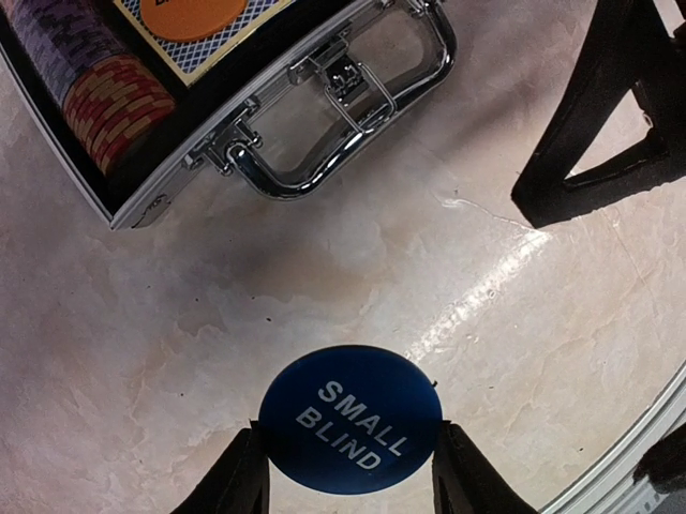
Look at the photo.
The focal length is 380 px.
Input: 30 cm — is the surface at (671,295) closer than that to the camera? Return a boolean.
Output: true
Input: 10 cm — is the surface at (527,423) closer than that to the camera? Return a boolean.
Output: false
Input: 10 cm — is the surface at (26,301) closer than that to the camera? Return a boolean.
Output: false
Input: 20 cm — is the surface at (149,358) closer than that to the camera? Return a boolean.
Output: true
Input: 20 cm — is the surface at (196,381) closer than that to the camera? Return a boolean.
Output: true
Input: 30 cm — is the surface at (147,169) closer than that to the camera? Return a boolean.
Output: true
